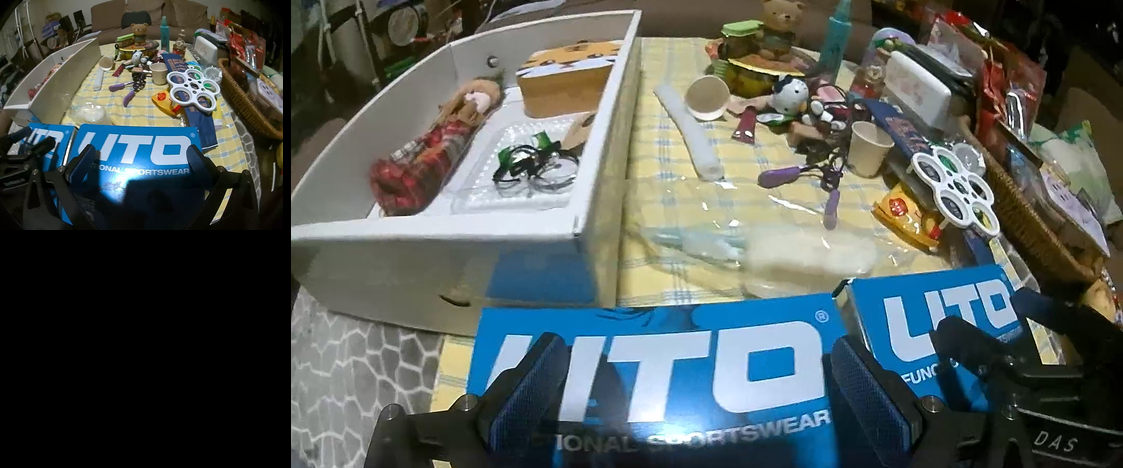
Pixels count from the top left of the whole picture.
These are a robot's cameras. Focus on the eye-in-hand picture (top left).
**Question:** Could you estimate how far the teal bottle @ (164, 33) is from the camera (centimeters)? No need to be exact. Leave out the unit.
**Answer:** 33

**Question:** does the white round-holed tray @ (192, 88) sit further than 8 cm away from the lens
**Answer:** Yes.

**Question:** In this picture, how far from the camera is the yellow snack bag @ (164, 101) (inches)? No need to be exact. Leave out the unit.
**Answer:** 9

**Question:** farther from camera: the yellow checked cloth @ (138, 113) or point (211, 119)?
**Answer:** yellow checked cloth @ (138, 113)

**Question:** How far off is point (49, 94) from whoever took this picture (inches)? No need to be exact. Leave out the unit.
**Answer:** 7

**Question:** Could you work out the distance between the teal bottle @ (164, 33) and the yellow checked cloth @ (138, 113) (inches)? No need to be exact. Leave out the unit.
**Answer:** 13

